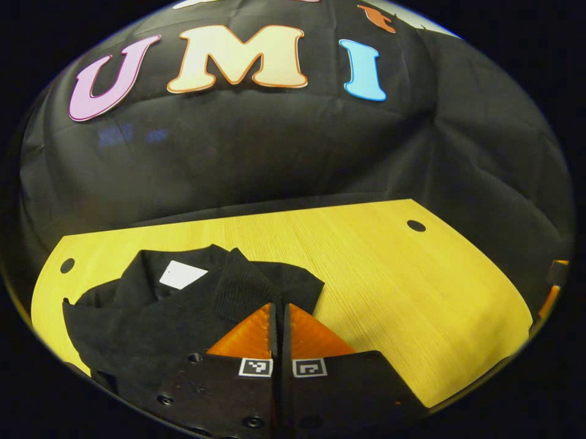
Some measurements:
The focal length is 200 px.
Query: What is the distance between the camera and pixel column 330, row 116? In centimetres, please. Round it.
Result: 44
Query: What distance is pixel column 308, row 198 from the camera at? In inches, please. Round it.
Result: 22
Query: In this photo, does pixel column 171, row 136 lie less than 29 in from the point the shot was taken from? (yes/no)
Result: yes
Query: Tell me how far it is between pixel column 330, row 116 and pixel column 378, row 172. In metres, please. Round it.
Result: 0.26
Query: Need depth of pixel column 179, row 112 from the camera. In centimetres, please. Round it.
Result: 31
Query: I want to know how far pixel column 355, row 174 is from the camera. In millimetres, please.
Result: 558
